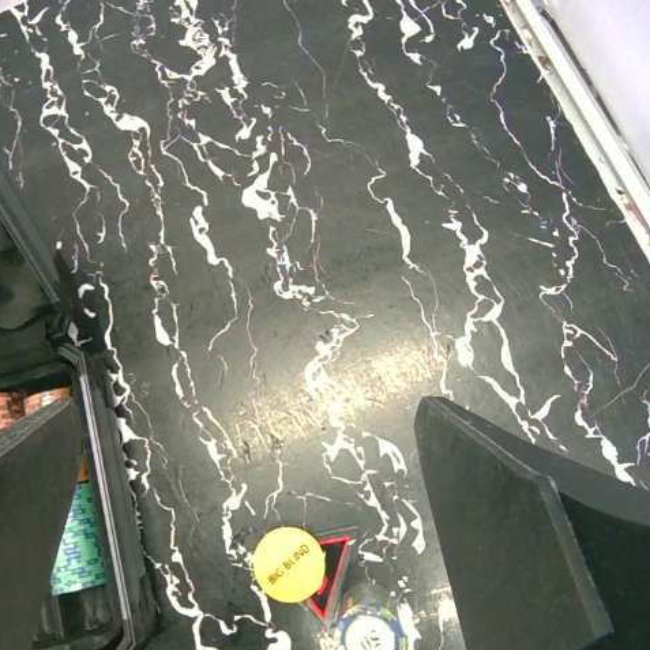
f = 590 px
Query: Tell me the distance from the camera to the yellow disc seen at 286,558. In metres, please.
Result: ~0.395 metres
Query: How wide is the yellow disc seen at 286,558 where the fingers would close on it in metres?
Result: ~0.049 metres
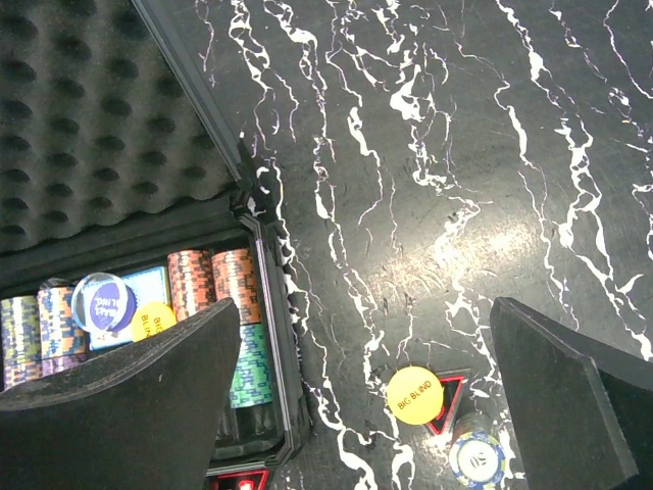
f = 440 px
Query: Tell me the distance from the camera to the yellow disc seen at 414,390. In metres, please.
Result: ~0.377 metres
